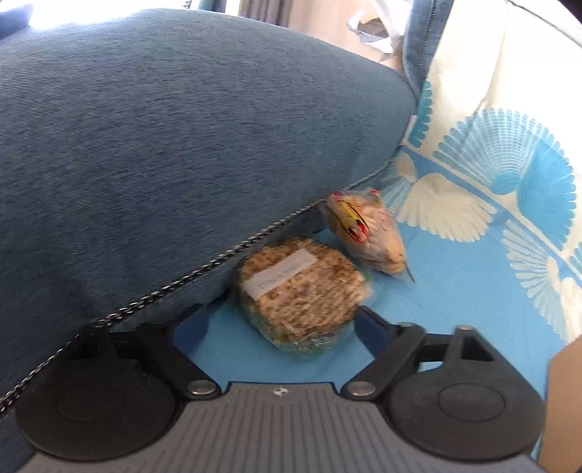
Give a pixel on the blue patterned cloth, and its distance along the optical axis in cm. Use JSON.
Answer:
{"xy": [455, 291], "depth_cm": 22.1}

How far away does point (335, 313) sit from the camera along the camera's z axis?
0.155 meters

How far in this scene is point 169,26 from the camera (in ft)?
0.280

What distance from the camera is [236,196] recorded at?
0.126 metres

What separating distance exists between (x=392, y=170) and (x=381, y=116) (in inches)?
6.20

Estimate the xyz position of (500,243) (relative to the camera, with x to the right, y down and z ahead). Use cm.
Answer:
(31.1, 0.0, 29.5)

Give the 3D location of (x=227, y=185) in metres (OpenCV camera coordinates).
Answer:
(-0.025, -0.026, 0.118)

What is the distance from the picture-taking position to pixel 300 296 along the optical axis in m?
0.161

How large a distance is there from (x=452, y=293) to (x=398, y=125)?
206 mm

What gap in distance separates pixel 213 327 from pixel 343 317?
0.083 meters

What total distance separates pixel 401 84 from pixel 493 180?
0.647 feet

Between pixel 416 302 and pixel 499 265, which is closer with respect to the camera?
pixel 416 302

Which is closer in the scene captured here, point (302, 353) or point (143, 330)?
point (143, 330)

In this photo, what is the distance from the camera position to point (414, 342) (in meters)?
0.081

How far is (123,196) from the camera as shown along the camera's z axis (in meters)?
0.078

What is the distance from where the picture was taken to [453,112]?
0.317 metres

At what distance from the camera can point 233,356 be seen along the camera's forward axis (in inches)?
6.02

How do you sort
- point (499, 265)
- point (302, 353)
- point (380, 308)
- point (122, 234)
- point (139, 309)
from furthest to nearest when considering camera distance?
point (499, 265), point (380, 308), point (302, 353), point (139, 309), point (122, 234)
